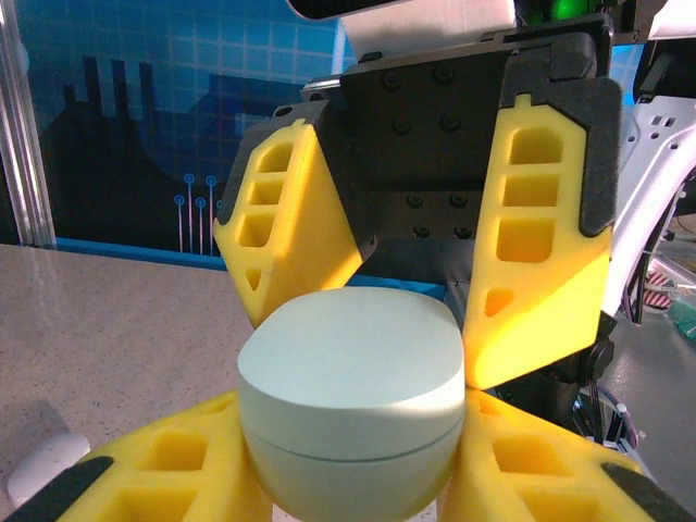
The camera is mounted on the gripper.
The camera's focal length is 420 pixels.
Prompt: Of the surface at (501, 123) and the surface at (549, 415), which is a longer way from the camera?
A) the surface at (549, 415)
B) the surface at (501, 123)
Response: A

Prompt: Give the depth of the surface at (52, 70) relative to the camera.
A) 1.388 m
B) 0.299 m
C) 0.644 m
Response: C

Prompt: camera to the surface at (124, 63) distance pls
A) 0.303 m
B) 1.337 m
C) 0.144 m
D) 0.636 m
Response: D

